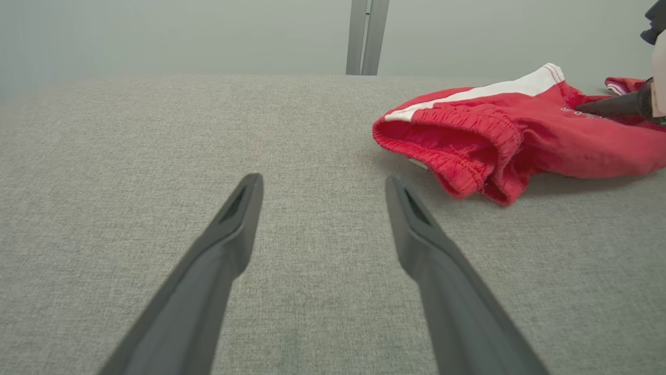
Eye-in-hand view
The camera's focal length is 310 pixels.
Find a wall post and give the pixel.
(372,12)
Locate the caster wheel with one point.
caster wheel not visible
Less than 10 cm between the lens and the point at (619,306)?
nope
The point at (86,355) — depth?
approx. 14.7 cm
How far back from the lens is the garment @ (512,134)?
approx. 19.0 cm
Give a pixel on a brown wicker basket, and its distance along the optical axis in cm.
no brown wicker basket in view
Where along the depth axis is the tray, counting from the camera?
no tray in view
